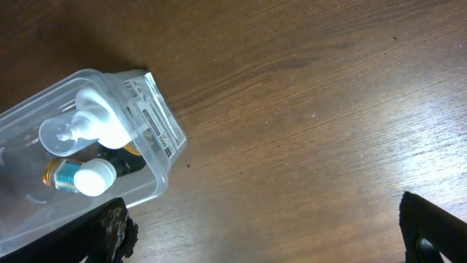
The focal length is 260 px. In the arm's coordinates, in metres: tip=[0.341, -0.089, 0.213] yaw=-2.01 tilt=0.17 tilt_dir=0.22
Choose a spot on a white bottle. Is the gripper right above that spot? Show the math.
White bottle: pixel (89, 125)
Spot straight below the gripper: (274, 90)
Gap right in the picture ≈ -0.143 m
Gap up in the picture ≈ -0.009 m
Picture right, in the arm's axes = (cos(yaw), sin(yaw)) = (cos(-2.01), sin(-2.01)) = (-0.425, -0.905)
Picture up, in the arm's axes = (-sin(yaw), cos(yaw)) = (0.905, -0.425)
Move = gap right × picture right + gap up × picture up = -0.143 × (-0.425, -0.905) + (-0.009) × (0.905, -0.425) = (0.053, 0.133) m
Goal = tip + move = (0.341, -0.089) + (0.053, 0.133) = (0.394, 0.044) m
Length of the move = √(0.053² + 0.133²) = 0.143 m
Lined up (within 0.02 m)? 0.143 ≥ 0.02, so no
